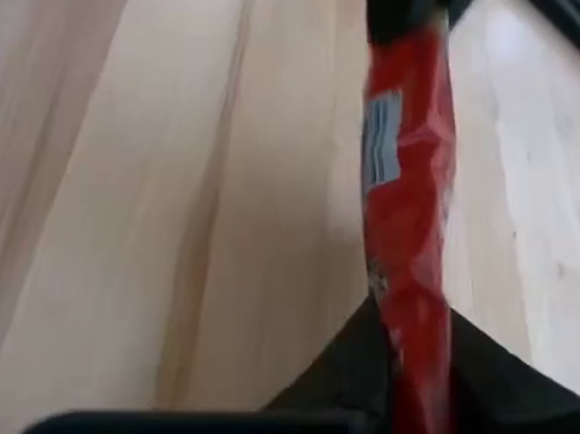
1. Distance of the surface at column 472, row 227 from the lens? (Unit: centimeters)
24.0
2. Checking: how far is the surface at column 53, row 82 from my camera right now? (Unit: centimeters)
14.7
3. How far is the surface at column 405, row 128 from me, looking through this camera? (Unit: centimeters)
9.2
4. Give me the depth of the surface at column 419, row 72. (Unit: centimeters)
9.8
